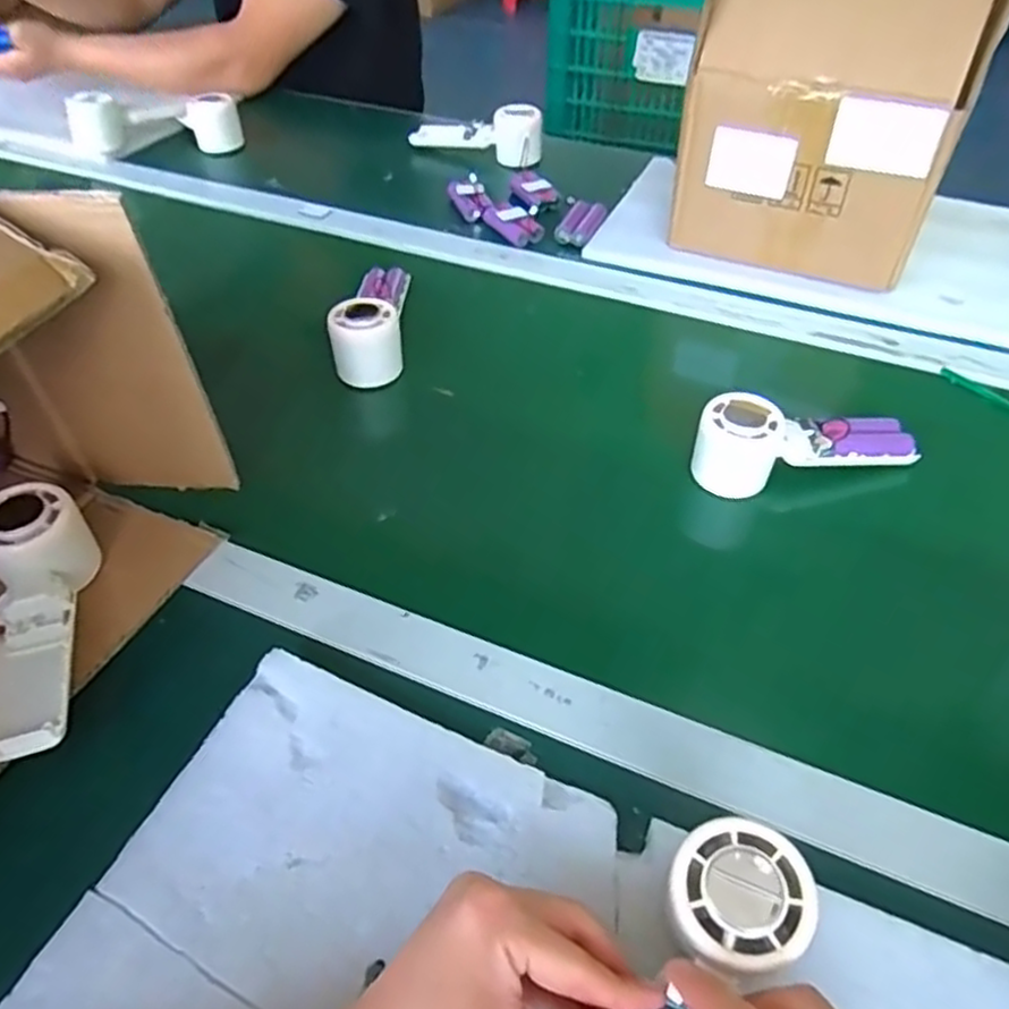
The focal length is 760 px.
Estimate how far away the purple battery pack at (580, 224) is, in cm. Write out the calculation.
Edges: (595, 202), (565, 246)
True size: about 5.6 cm
Size in pixels = sqrt((595 - 565)^2 + (246 - 202)^2) = 53 px
Depth = focal length * true size / size in pixels = 760 * 5.6 / 53 = 80.3 cm
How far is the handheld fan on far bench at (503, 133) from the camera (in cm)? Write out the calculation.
Edges: (408, 136), (542, 136)
True size: about 16.6 cm
Size in pixels = 542 - 408 = 134 px
Depth = focal length * true size / size in pixels = 760 * 16.6 / 134 = 94.1 cm
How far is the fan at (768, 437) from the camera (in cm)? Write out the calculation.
Edges: (699, 419), (920, 459)
True size: about 16.1 cm
Size in pixels = sqrt((920 - 699)^2 + (459 - 419)^2) = 225 px
Depth = focal length * true size / size in pixels = 760 * 16.1 / 225 = 54.4 cm
